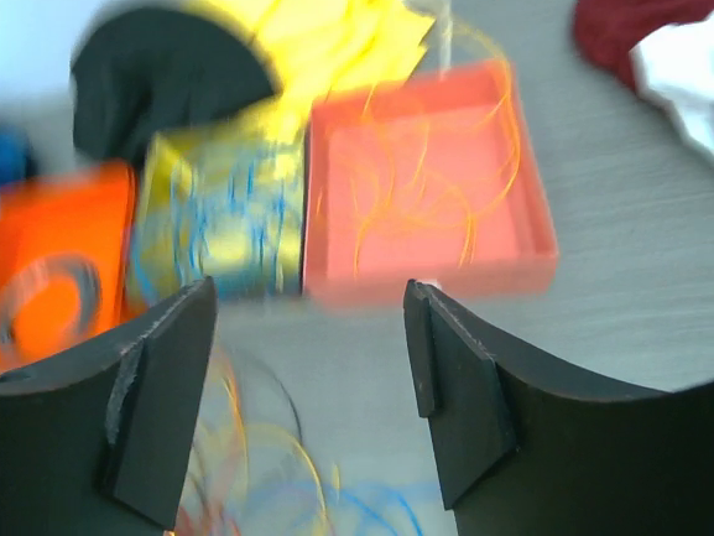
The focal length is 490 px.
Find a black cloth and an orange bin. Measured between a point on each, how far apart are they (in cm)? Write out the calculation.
Black cloth: pixel (157, 68), depth ≈ 53.5 cm
Orange bin: pixel (426, 190), depth ≈ 45.6 cm
Offset in the image plane ≈ 31.4 cm
Depth offset = 53.5 − 45.6 = 7.9 cm
Total distance = √(offset in the image plane² + depth offset²) = √(31.4² + 7.9²) = 32.4 cm
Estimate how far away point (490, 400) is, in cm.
8.3
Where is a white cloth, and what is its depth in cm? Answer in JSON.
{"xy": [673, 58], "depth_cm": 36.4}
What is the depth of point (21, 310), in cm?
52.5
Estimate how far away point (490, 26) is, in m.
0.53
